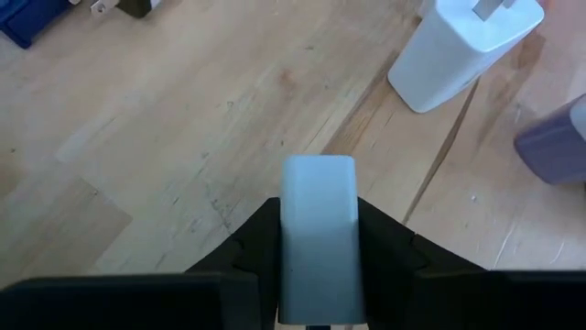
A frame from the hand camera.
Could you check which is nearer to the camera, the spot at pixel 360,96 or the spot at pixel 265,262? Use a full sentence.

Checking the spot at pixel 360,96 against the spot at pixel 265,262, the one with less depth is the spot at pixel 265,262.

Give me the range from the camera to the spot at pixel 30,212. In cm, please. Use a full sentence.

The image puts the spot at pixel 30,212 at a depth of 11.0 centimetres.

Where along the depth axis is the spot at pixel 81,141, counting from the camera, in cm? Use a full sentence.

Seen from the camera, the spot at pixel 81,141 lies at a depth of 12.1 centimetres.

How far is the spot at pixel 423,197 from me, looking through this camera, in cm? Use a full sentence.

The camera sees the spot at pixel 423,197 at a depth of 12.7 centimetres.

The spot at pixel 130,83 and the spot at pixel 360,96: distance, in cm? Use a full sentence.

The direct distance between the spot at pixel 130,83 and the spot at pixel 360,96 works out to 10.3 centimetres.

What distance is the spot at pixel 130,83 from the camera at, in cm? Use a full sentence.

From where the picture was taken, the spot at pixel 130,83 is about 13.1 centimetres away.

